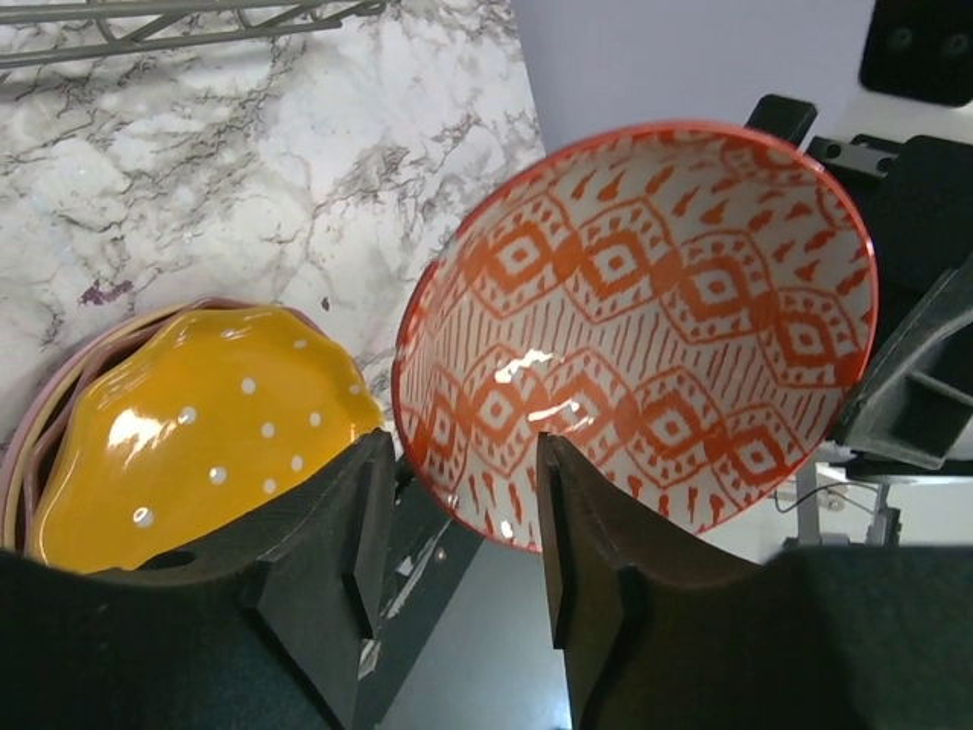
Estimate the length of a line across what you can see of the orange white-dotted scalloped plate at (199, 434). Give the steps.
Actual size ≈ 16.1 cm
Edge pixels: (39, 508), (338, 344)
Size in the image = √((338 - 39)² + (508 - 344)²) = 341 px
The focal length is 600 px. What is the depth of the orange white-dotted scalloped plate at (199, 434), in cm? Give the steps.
Distance = focal length × actual size / size in the image = 600 × 16.1 / 341 = 28.3 cm
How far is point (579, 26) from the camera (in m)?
0.689
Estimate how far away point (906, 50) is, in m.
0.215
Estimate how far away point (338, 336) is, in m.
0.422
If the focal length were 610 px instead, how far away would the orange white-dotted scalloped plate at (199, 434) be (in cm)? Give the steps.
Distance = focal length × actual size / size in the image = 610 × 16.1 / 341 = 28.8 cm
